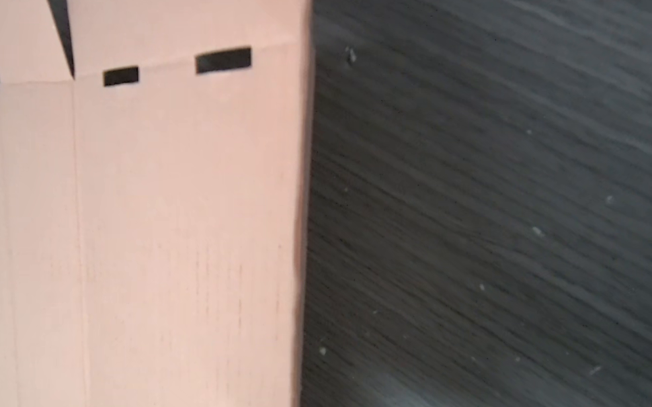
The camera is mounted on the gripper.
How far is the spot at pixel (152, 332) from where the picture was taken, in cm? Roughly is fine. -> approx. 13 cm
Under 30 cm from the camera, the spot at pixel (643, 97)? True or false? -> true
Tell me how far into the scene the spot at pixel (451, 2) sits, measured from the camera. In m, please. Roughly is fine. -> approx. 0.13 m
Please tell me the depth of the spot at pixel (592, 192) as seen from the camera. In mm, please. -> approx. 121 mm
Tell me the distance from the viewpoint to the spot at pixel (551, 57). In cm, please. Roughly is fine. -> approx. 12 cm
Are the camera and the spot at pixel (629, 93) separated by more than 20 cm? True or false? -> false
